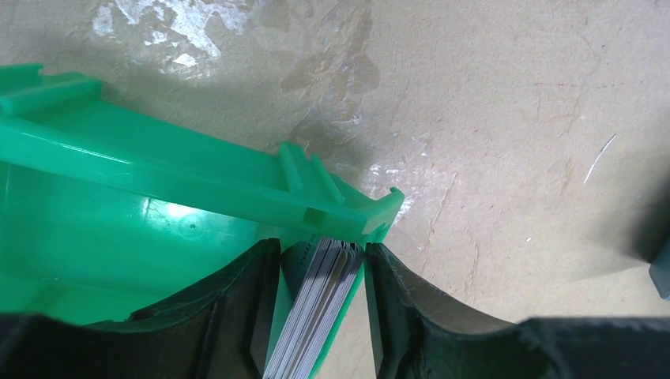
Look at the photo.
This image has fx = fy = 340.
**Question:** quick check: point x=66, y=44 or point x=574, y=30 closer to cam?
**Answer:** point x=66, y=44

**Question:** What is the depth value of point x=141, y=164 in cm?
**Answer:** 9.3

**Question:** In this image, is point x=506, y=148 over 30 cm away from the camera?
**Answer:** nope

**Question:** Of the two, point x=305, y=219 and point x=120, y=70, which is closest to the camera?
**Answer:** point x=305, y=219

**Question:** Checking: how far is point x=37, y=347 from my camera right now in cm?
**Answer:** 3.2

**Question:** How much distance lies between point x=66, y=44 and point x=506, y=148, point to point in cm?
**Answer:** 22.8

